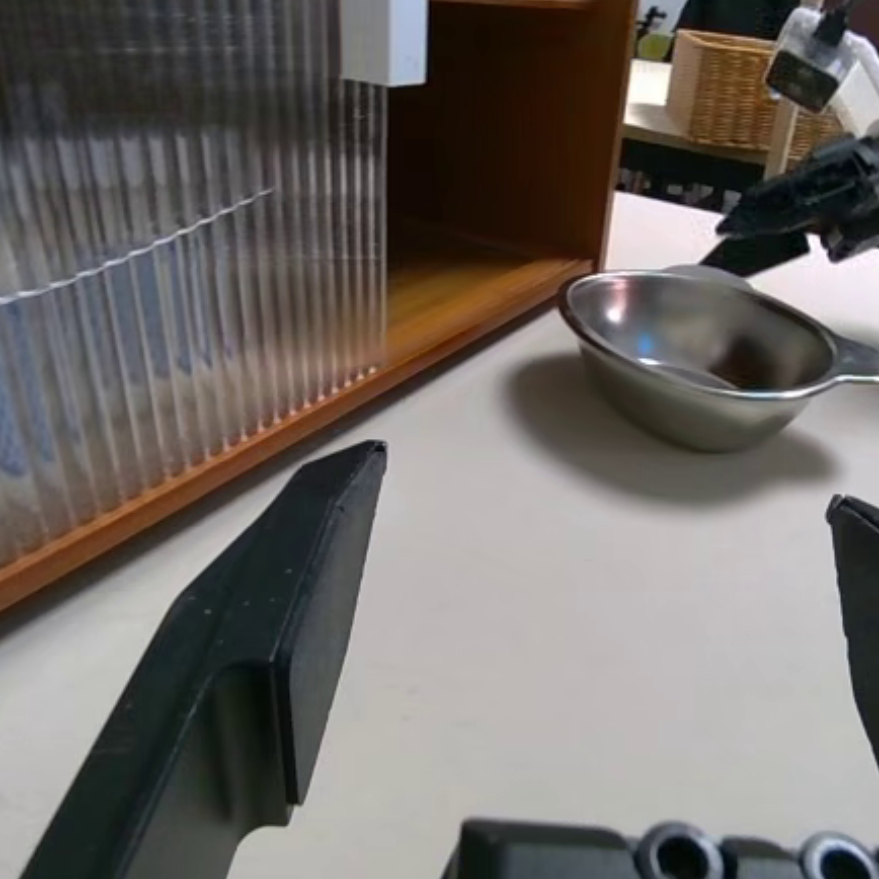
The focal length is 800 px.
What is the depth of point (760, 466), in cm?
34.7
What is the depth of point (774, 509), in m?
0.320
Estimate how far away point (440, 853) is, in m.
0.178
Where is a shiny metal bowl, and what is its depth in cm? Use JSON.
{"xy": [703, 359], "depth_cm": 41.6}
